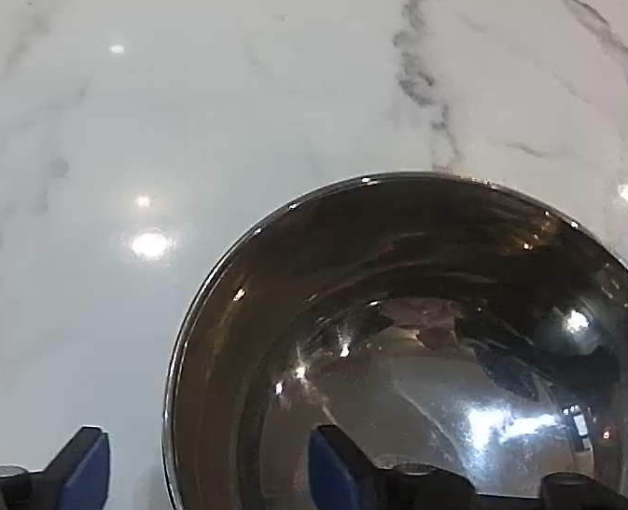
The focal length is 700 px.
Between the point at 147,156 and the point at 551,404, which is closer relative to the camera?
the point at 551,404

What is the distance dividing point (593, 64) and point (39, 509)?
13.63 inches

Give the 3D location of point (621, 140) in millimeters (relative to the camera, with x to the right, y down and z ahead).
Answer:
(150, -55, 312)

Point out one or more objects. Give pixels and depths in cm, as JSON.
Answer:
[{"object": "steel bowl", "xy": [442, 392], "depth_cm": 18.1}, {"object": "white marble table", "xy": [11, 103], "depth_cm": 25.7}]

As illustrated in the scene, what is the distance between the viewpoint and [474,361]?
0.605ft

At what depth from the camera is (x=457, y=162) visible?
280 millimetres

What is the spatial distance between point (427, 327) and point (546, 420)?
0.041 metres

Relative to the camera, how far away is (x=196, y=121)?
0.876 feet

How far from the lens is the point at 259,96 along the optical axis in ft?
0.921

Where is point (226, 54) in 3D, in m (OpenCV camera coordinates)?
(-0.036, -0.087, 0.292)

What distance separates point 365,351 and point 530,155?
0.503 feet

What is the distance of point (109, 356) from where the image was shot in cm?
20.6

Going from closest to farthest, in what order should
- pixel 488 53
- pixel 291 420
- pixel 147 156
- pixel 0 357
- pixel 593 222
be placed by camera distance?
pixel 291 420
pixel 0 357
pixel 147 156
pixel 593 222
pixel 488 53

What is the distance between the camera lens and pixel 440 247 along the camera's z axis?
0.181m

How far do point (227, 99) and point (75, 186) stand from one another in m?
0.074

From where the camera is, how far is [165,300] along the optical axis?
22.0cm

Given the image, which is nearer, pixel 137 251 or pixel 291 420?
pixel 291 420

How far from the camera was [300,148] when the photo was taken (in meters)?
0.268
